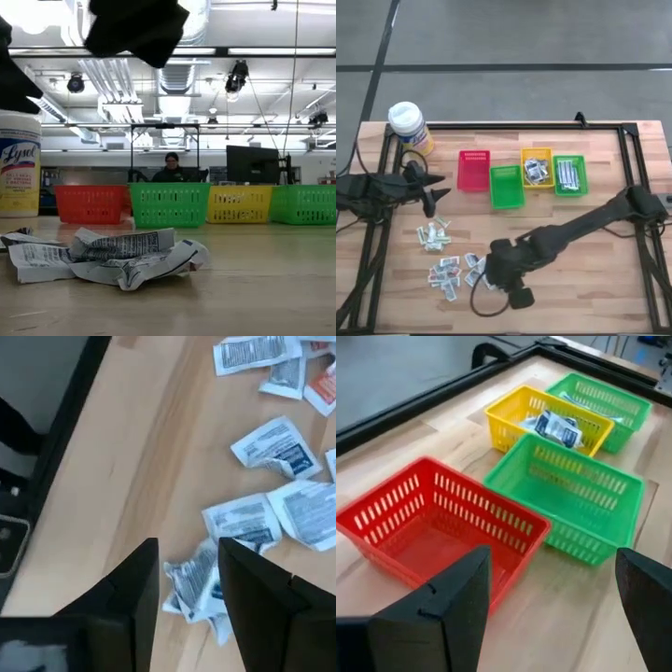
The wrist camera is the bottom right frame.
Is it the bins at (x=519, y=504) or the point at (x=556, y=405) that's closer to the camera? The bins at (x=519, y=504) is closer.
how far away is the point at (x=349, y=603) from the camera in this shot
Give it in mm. Roughly 286 millimeters.
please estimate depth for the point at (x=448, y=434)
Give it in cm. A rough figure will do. 49 centimeters.
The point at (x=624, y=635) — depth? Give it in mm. About 301 millimeters.
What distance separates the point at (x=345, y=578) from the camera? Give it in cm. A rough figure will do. It's roughly 30 centimeters from the lens.
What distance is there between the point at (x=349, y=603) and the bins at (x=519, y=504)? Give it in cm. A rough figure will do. 18 centimeters
